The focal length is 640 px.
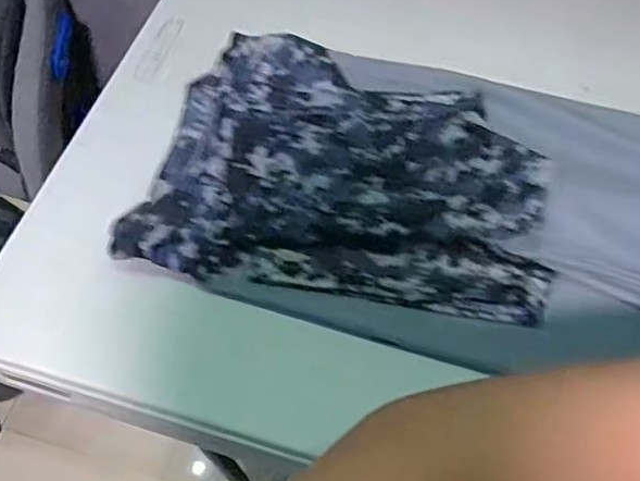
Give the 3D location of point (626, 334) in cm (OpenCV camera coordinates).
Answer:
(22.6, 6.9, 46.2)

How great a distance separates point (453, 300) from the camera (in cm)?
41.5

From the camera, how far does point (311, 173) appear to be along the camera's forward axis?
1.529ft

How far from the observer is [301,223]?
441mm

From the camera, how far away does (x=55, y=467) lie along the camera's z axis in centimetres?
115.1

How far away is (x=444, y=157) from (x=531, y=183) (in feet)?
0.21

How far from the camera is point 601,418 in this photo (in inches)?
11.25

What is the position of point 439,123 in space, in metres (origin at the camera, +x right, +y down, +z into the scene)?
(0.090, -0.086, 0.481)

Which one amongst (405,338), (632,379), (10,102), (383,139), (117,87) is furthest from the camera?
(10,102)

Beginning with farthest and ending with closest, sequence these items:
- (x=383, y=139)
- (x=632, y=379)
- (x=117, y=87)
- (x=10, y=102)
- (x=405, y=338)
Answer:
(x=10, y=102) > (x=117, y=87) > (x=383, y=139) > (x=405, y=338) > (x=632, y=379)

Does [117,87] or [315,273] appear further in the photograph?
[117,87]

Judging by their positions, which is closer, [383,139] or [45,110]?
[383,139]

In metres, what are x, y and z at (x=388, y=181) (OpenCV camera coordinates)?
(0.049, -0.042, 0.456)

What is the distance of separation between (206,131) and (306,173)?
9.2 centimetres

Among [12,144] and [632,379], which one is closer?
[632,379]

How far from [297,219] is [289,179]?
3.9 cm

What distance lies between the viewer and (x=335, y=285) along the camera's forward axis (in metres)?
0.43

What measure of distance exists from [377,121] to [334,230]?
0.10 m

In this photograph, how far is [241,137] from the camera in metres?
0.48

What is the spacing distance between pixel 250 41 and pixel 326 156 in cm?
12.4

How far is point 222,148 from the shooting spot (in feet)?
1.59

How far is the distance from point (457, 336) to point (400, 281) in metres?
0.05

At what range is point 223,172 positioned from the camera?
47.8 centimetres
